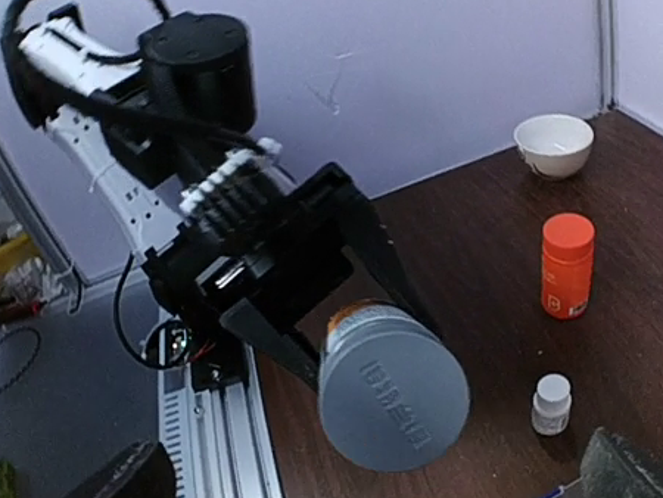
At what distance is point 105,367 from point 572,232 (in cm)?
60.0

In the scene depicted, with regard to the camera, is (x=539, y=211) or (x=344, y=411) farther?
(x=539, y=211)

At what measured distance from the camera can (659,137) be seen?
674mm

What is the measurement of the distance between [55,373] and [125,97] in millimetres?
491

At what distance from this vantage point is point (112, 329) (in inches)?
27.00

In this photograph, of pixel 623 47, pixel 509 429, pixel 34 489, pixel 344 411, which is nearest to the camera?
pixel 344 411

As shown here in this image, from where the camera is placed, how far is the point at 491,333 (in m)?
0.512

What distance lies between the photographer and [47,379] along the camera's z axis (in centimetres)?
63.7

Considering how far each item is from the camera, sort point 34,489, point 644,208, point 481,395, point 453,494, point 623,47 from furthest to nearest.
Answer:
1. point 623,47
2. point 644,208
3. point 34,489
4. point 481,395
5. point 453,494

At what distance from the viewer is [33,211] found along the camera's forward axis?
68.9cm

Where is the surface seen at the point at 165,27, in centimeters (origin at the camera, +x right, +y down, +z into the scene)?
(-9.8, -12.6, 26.0)

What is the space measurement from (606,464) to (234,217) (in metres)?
0.140

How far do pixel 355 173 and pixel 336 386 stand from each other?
26.36 inches

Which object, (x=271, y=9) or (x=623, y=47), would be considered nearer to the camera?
(x=271, y=9)

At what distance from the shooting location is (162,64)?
0.239 metres

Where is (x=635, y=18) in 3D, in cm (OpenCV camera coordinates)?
(50.5, -37.9, 66.1)

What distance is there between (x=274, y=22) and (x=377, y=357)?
60.1 centimetres

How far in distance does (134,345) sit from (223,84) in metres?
0.502

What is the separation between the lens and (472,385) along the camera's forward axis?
47.4cm

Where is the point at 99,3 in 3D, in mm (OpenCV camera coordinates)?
(-319, -320, 566)

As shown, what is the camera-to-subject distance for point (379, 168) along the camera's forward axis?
2.662ft

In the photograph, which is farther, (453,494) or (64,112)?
(64,112)

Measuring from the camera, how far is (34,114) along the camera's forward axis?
1.521 ft
